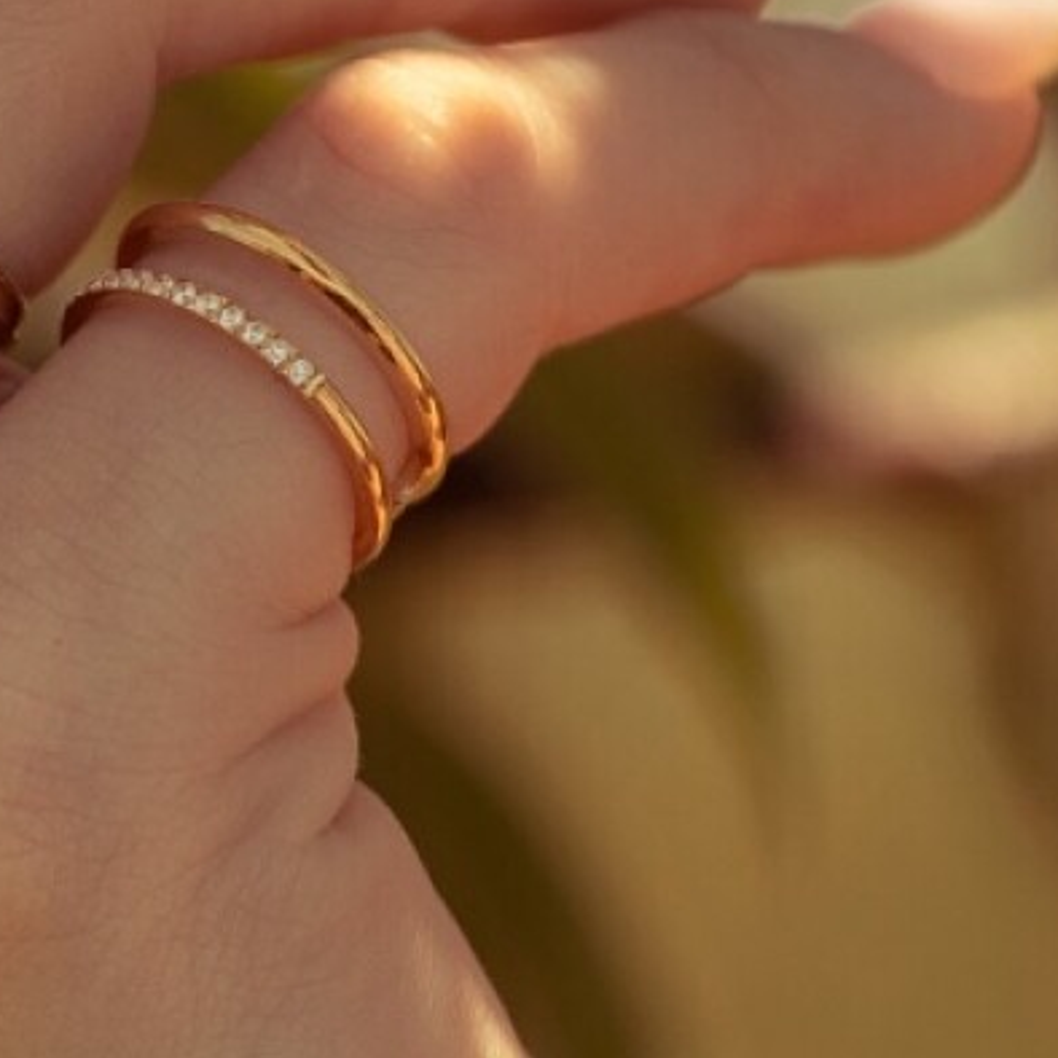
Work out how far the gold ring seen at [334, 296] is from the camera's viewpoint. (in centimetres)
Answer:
26.0 cm
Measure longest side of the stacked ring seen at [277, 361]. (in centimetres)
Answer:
1.7 cm
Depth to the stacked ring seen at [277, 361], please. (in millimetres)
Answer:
257 mm
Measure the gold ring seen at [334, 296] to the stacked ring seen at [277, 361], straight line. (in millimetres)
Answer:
5 mm
